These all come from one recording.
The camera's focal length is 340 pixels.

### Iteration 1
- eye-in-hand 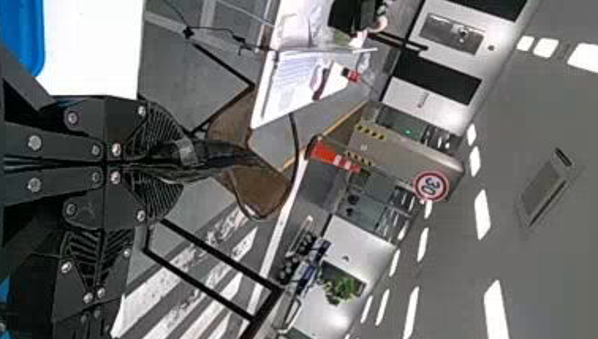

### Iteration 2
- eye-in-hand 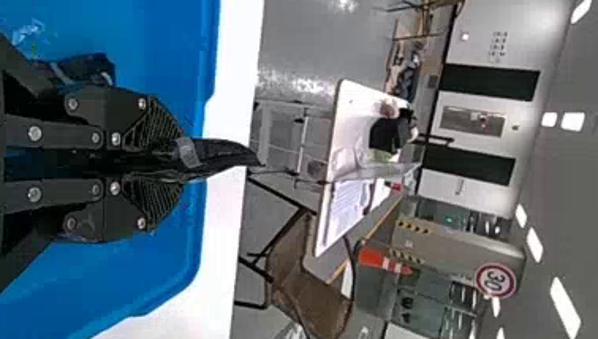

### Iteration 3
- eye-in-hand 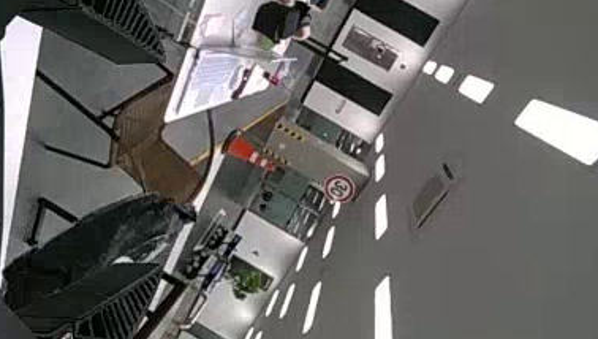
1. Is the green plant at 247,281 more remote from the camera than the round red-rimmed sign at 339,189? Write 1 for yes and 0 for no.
1
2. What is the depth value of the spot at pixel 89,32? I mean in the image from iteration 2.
28 cm
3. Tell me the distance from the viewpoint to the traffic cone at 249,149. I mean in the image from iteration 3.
498 cm
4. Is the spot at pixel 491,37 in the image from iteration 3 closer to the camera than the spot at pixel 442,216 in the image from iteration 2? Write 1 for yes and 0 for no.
1
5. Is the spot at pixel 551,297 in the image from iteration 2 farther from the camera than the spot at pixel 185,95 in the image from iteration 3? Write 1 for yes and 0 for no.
1
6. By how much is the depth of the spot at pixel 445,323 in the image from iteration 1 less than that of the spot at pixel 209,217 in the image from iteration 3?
268 cm
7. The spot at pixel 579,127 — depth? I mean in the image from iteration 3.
241 cm
